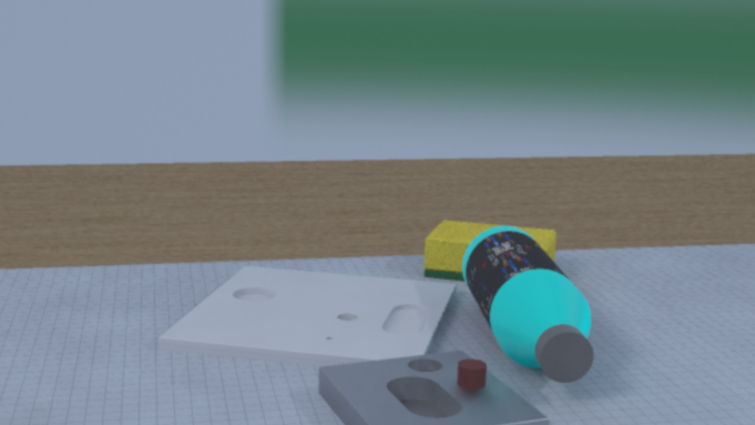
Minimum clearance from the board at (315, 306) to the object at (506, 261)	12 mm
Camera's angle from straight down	77 deg
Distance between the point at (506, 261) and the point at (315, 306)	137 mm
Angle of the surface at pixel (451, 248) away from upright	1 deg
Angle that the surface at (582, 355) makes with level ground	90 deg
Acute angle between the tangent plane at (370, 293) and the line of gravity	90 deg
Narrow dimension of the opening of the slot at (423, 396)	29 mm
